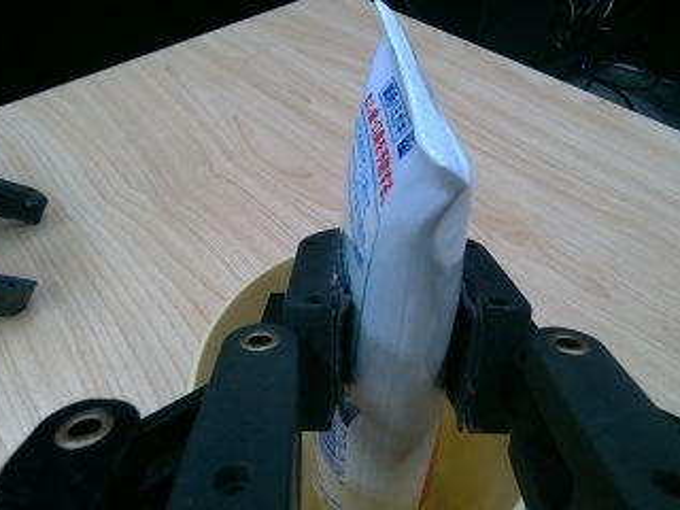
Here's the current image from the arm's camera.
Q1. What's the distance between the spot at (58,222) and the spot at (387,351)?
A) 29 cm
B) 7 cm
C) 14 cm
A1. A

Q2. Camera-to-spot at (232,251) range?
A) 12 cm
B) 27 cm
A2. B

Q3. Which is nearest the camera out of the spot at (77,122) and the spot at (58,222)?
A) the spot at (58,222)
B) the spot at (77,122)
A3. A

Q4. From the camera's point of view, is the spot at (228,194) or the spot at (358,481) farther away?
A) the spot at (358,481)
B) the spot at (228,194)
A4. B

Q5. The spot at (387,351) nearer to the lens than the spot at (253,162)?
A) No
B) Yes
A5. B

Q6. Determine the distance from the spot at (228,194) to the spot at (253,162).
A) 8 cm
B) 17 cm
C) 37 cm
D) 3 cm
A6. D

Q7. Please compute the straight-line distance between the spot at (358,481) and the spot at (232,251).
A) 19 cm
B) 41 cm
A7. A

